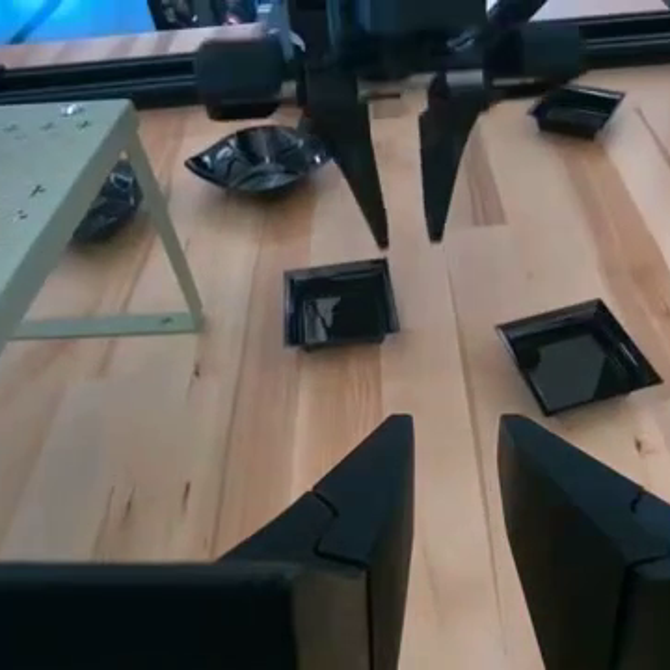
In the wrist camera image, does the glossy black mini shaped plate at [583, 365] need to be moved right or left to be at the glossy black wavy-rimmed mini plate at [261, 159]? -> left
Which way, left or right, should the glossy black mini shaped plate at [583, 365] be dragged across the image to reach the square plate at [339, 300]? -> left
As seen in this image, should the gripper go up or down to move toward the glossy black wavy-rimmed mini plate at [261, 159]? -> up
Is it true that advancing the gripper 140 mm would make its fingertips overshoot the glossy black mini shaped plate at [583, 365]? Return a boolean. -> False
